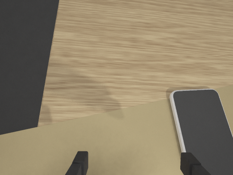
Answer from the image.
depth of the phone at pixel (204,129): 8.2 in
the spot at (104,39) depth: 9.8 in
closer one (the spot at (187,1), the spot at (45,7)): the spot at (187,1)
